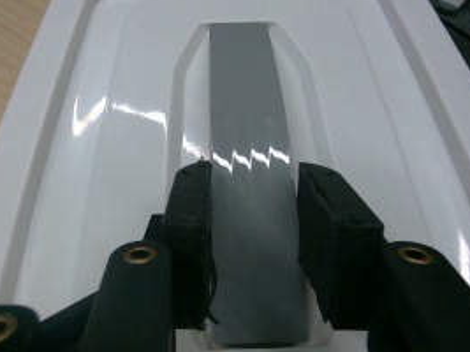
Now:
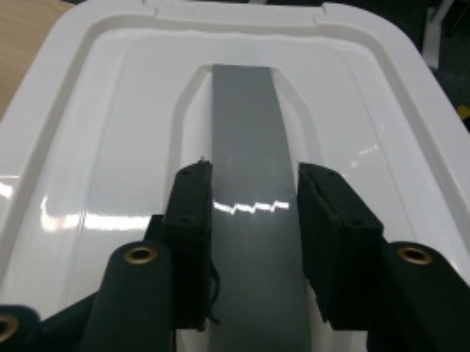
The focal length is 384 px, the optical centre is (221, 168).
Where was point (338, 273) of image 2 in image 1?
on the gripper
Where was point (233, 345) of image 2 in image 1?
moved
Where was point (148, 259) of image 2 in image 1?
on the gripper
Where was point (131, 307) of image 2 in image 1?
on the gripper
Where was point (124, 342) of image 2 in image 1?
on the gripper
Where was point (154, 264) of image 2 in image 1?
on the gripper
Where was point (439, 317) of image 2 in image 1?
on the gripper
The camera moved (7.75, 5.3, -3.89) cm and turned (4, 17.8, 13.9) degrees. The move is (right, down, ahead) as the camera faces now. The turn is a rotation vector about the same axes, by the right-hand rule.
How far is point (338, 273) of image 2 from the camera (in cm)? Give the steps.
Match in image 1: it moves with the camera, so can't triangulate
Depth by eye ≈ 7.7 cm
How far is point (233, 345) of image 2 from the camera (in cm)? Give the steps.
Match in image 1: it moved, so can't triangulate
Depth by eye ≈ 8.5 cm
